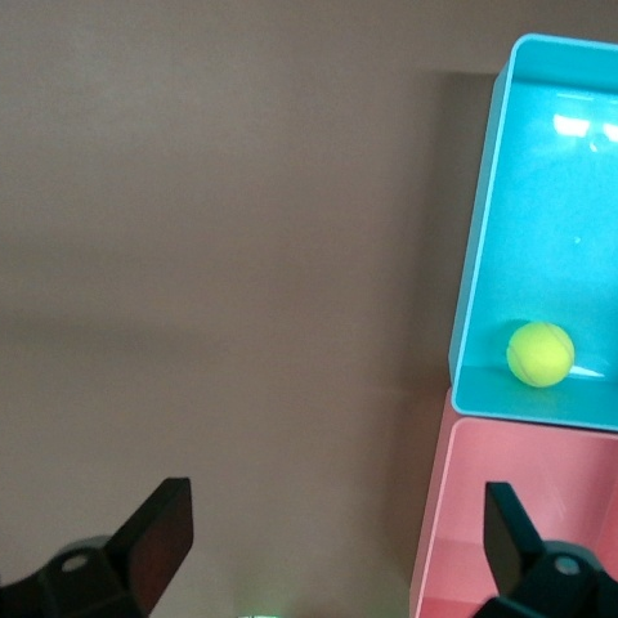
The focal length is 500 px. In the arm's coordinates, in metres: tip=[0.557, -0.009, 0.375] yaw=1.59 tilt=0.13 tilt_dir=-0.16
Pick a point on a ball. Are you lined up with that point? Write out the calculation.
Ball: pixel (540, 350)
Where the gripper would land: (368, 282)
Offset right in the image ≈ 0.169 m
Offset up in the image ≈ -0.061 m
Image right, in the arm's axes = (cos(yaw), sin(yaw)) = (cos(1.59), sin(1.59)) = (-0.019, 1.000)
Image up, in the arm's axes = (-sin(yaw), cos(yaw)) = (-1.000, -0.019)
Move = offset right × image right + offset up × image up = 0.169 × (-0.019, 1.000) + (-0.061) × (-1.000, -0.019) = (0.058, 0.170) m
Goal = tip + move = (0.557, -0.009) + (0.058, 0.170) = (0.615, 0.161) m
Distance to move = √(0.058² + 0.170²) = 0.180 m
Lined up (within 0.02 m)? 0.180 ≥ 0.02, so no
